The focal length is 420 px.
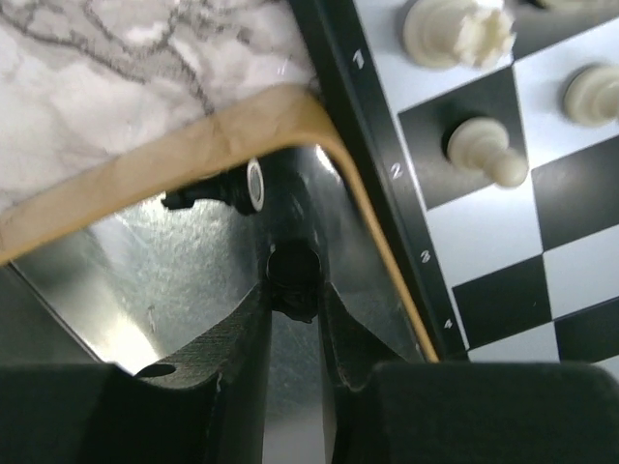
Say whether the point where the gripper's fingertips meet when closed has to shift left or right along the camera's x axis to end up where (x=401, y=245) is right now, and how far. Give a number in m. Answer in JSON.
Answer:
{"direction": "right", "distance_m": 0.034}

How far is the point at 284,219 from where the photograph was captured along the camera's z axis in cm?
13.8

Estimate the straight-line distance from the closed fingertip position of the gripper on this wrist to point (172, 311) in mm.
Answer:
46

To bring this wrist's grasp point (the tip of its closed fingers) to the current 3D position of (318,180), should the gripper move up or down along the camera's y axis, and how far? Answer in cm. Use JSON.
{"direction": "up", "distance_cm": 3.7}

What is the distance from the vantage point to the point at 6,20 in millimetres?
108

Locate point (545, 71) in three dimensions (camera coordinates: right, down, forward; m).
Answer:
(0.060, -0.041, 0.106)

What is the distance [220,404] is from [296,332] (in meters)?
0.099

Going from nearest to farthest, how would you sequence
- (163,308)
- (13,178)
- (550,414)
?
(550,414), (13,178), (163,308)

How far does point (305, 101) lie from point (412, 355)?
0.372 ft

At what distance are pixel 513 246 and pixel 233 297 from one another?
97 mm

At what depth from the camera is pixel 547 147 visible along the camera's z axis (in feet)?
0.383

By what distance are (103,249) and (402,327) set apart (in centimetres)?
11.2

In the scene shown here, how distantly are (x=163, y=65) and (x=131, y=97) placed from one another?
13 mm

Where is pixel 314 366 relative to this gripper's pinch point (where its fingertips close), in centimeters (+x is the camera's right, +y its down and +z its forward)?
(0.7, 3.5, 2.3)

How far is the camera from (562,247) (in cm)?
13.5

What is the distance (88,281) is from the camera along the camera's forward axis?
14.4 centimetres

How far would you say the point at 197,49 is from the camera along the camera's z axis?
0.114 m

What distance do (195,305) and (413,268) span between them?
0.257 feet

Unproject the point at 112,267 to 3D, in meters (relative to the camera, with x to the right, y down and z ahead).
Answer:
(-0.066, 0.012, 0.142)

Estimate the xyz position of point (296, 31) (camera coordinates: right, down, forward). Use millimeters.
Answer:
(-3, -54, 113)

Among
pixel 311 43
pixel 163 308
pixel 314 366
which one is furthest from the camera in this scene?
pixel 314 366

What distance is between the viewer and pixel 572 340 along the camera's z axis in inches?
6.16

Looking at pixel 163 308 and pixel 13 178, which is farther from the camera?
pixel 163 308

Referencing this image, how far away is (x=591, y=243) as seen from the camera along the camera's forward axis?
13.4 cm

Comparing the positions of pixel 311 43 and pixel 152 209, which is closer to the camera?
pixel 311 43

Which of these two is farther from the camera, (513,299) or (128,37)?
(513,299)

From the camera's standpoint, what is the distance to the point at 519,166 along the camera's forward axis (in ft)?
0.311
